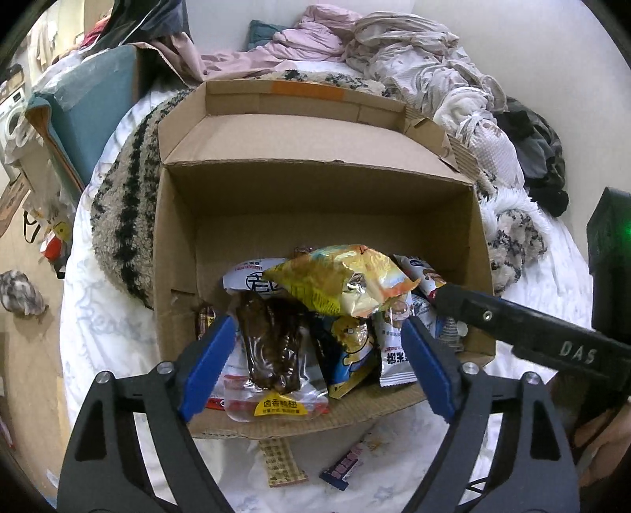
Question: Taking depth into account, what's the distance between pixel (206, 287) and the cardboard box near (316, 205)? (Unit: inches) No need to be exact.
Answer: 5 inches.

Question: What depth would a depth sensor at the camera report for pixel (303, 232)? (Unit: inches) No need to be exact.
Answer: 10 inches.

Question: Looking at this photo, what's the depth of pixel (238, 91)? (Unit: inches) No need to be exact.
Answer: 10 inches.

